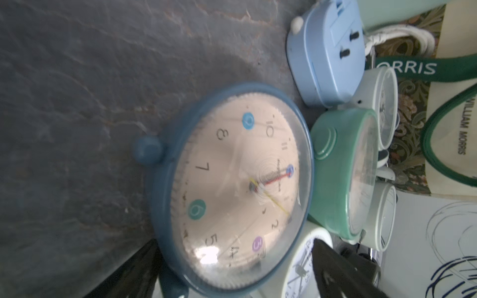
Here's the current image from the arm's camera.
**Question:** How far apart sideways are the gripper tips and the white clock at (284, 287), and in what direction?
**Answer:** Right by 4 cm.

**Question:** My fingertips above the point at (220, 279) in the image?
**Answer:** Yes.

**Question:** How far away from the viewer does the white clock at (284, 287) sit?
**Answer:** 13 cm.

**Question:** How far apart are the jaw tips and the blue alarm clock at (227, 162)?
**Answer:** 4 cm.

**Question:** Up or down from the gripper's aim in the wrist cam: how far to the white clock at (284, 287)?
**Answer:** Down by 6 cm.

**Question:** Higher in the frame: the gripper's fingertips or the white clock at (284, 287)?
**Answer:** The gripper's fingertips.

